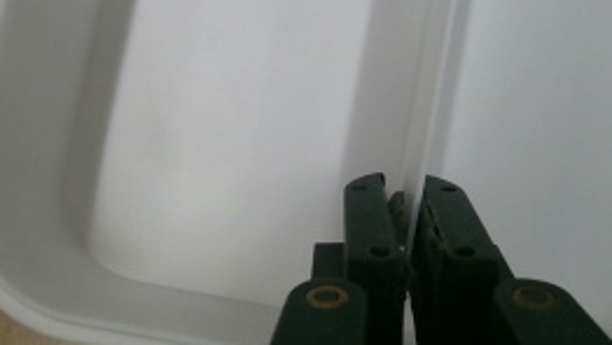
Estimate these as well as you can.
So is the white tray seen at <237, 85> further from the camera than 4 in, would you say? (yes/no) yes
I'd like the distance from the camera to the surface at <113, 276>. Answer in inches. roughly 6.5 in
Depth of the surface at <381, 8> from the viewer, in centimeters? roughly 17.1 cm
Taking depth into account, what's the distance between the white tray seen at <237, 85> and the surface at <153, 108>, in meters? roughly 0.027 m
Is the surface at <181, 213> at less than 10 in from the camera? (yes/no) yes
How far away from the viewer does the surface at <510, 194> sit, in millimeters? roughly 169 mm
